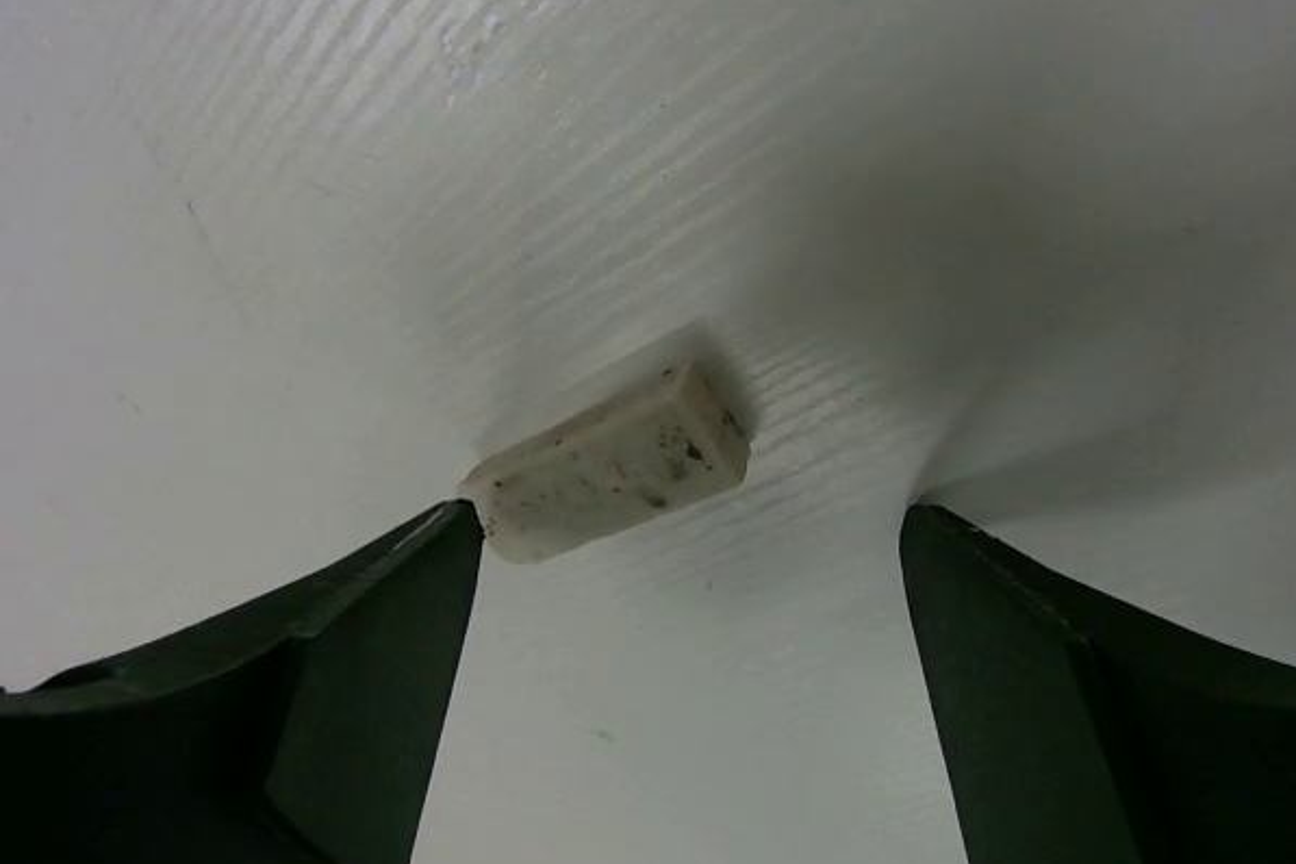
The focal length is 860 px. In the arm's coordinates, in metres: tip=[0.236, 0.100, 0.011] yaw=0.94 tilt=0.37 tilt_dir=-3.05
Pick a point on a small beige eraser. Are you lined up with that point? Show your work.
Small beige eraser: pixel (658, 450)
Spot straight below the gripper: (700, 491)
Gap right in the picture ≈ -0.004 m
Gap up in the picture ≈ 0.016 m
Picture right, in the arm's axes = (cos(yaw), sin(yaw)) = (cos(0.94), sin(0.94)) = (0.590, 0.808)
Picture up, in the arm's axes = (-sin(yaw), cos(yaw)) = (-0.808, 0.590)
Move = gap right × picture right + gap up × picture up = -0.004 × (0.590, 0.808) + 0.016 × (-0.808, 0.590) = (-0.015, 0.006) m
New position = tip + move = (0.236, 0.100) + (-0.015, 0.006) = (0.221, 0.106) m
Distance to move = √((-0.015)² + 0.006²) = 0.016 m
Lined up (within 0.02 m)? 0.016 < 0.02, so yes
